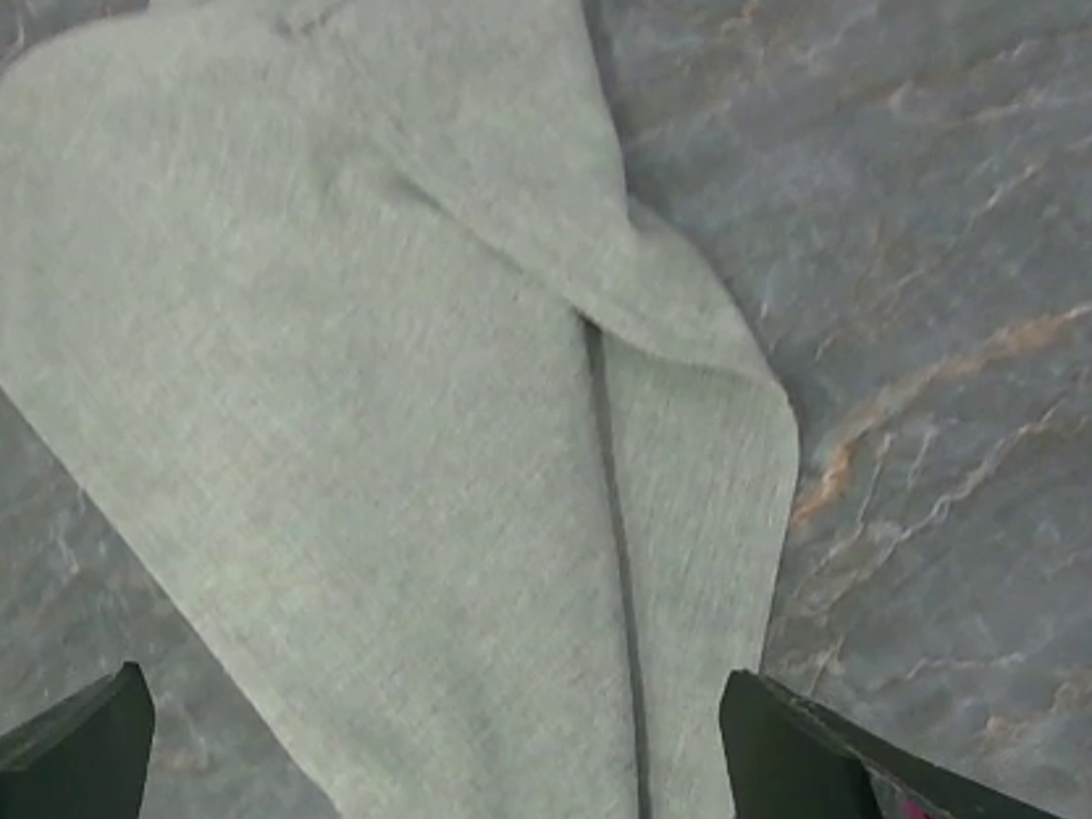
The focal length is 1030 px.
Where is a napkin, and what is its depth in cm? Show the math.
Pixel: (400, 444)
Endpoints: (211, 650), (711, 276)
Span in the image = √((711 - 211)² + (650 - 276)²) = 624 px
Physical span ≈ 22.9 cm
Depth = focal length × physical span / span in the image = 1030 × 22.9 / 624 = 37.8 cm
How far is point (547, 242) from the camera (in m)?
0.366
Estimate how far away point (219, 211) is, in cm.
43.2
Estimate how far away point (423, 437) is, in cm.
38.7
